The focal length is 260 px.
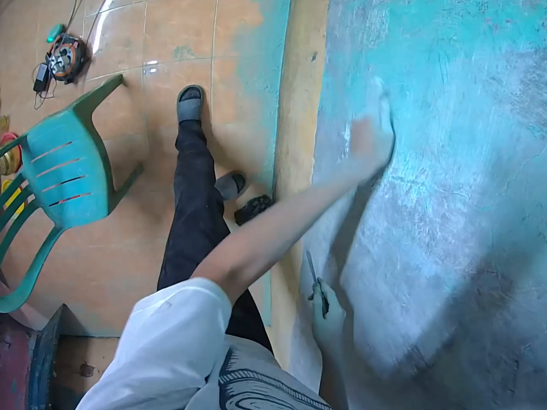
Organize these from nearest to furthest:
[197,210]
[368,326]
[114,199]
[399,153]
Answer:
[399,153] → [368,326] → [197,210] → [114,199]

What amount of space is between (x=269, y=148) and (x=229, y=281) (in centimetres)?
97.6

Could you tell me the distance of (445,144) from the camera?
0.902 ft

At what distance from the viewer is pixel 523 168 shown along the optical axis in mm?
162

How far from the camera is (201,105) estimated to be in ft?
3.232

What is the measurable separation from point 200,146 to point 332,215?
497 millimetres

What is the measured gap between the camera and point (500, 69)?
0.165 m

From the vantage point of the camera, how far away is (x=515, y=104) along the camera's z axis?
15.8cm

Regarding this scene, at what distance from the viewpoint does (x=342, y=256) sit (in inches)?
24.25

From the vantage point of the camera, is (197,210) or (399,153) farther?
(197,210)

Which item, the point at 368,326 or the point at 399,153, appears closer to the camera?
the point at 399,153

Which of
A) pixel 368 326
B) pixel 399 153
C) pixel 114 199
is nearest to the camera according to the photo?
pixel 399 153

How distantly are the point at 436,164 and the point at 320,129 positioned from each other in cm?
42.2

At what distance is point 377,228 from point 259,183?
904mm

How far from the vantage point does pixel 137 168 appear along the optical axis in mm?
1069

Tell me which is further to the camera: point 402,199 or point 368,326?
point 368,326

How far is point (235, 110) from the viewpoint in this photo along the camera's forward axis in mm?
1076

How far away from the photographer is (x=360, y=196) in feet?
1.651

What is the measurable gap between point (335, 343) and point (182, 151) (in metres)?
0.733

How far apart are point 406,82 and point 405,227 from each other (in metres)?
0.235

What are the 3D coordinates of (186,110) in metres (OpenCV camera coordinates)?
(-0.367, -0.391, 0.981)

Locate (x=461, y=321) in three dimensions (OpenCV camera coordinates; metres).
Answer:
(0.246, 0.155, 0.250)

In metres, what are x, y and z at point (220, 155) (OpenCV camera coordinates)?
(-0.249, -0.232, 1.181)
